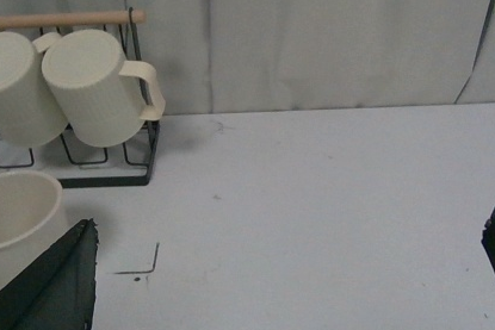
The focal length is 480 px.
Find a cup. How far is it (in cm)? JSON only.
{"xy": [91, 76], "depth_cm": 42.5}
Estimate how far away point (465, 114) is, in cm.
63.7
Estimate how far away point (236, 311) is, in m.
0.383
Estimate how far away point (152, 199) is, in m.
0.505
